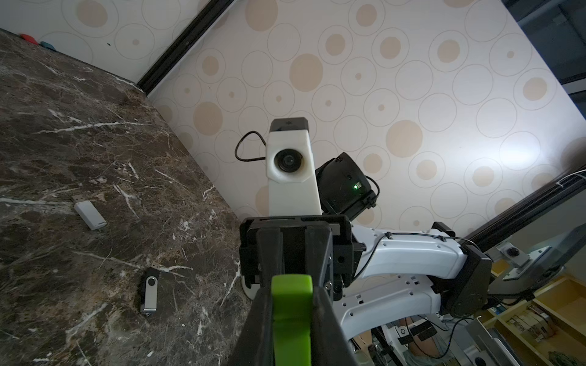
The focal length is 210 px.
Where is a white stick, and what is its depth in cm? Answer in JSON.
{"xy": [90, 215], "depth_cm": 29.0}
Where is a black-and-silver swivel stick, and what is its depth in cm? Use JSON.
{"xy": [150, 294], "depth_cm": 28.8}
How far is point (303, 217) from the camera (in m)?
0.189
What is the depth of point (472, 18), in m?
0.562
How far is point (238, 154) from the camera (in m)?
0.700
